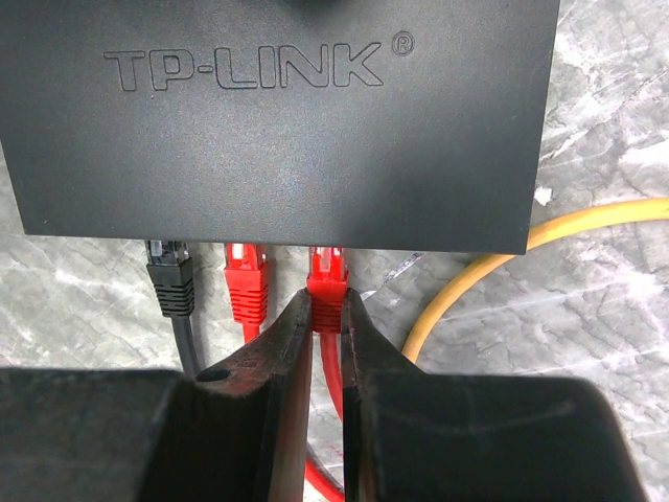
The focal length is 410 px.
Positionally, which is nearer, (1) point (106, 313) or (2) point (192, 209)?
(2) point (192, 209)

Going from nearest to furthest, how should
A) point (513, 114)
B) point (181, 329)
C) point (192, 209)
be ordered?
point (513, 114) → point (192, 209) → point (181, 329)

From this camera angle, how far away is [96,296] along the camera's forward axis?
17.0cm

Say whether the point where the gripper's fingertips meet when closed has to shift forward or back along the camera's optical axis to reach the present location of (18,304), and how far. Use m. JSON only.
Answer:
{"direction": "forward", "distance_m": 0.029}

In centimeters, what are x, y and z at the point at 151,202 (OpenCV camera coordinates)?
(-5.8, -1.4, 12.4)

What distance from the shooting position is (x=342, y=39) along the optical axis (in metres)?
0.10

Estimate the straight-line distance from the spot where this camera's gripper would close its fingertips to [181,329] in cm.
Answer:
5.8

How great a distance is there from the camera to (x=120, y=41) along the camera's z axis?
0.363 feet

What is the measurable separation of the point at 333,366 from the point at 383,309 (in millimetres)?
74

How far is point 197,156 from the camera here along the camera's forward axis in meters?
0.12

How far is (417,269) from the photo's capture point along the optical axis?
5.71 inches

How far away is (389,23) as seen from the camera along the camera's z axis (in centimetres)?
10.1

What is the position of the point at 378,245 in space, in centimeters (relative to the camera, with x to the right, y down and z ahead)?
(1.1, -0.1, 11.9)

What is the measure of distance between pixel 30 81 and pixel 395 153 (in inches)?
4.24

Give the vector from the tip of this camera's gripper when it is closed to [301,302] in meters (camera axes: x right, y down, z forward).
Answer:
(-0.007, -0.002, -0.025)

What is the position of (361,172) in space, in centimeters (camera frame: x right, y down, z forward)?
(0.5, -2.1, 11.3)

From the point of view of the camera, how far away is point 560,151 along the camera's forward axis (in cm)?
12.6

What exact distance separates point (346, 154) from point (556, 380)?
87 millimetres

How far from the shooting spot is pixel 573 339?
0.474 ft

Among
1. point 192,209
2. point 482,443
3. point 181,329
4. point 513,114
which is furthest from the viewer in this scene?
point 181,329

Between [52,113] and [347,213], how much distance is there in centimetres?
9.2

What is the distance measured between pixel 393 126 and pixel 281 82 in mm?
32

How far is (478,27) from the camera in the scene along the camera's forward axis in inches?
3.87

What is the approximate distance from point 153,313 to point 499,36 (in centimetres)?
15.6

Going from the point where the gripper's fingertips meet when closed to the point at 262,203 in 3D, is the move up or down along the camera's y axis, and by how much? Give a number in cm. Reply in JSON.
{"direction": "up", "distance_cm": 3.2}

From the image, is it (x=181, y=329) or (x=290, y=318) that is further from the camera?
(x=181, y=329)
